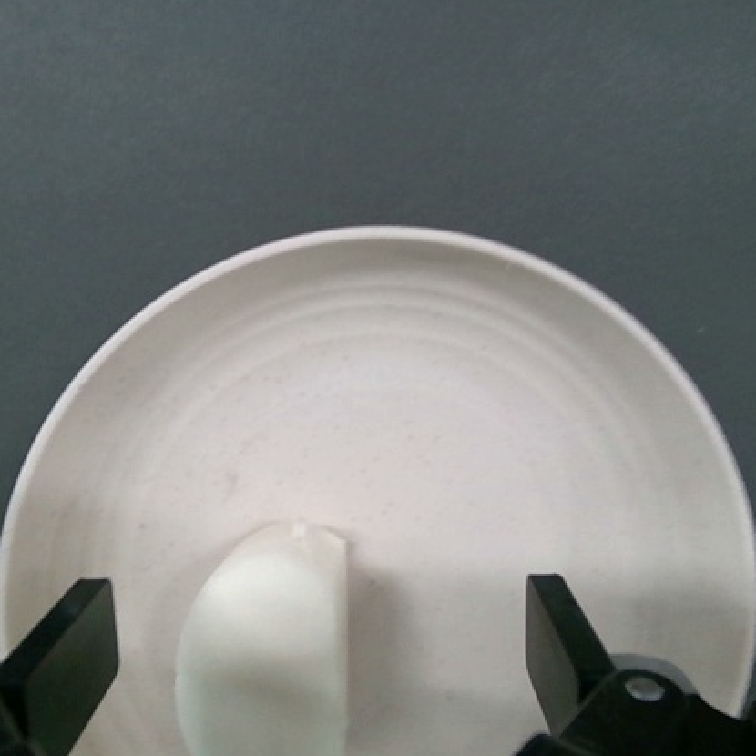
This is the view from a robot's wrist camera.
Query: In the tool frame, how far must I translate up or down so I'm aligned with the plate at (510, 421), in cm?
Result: up: 4
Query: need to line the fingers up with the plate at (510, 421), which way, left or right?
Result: right
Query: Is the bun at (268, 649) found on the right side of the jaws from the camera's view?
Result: No
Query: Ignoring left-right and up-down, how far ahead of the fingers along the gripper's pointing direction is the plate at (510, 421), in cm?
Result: 4
